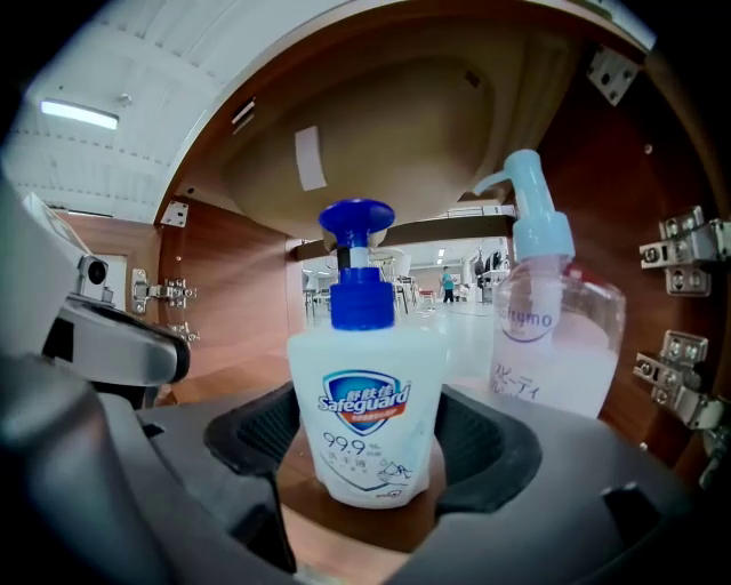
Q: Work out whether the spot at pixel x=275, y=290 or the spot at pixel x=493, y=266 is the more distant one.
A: spot at pixel x=493, y=266
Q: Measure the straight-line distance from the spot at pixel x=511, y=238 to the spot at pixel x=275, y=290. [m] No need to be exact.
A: 0.54
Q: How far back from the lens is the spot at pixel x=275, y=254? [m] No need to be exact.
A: 0.40
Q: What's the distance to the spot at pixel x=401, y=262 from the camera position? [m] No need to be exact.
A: 1.98
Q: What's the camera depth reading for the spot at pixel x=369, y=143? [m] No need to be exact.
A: 0.12
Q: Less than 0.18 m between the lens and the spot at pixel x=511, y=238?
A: No
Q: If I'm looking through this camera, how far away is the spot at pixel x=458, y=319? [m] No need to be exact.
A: 1.69
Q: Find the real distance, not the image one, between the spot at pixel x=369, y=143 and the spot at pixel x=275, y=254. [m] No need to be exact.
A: 0.37
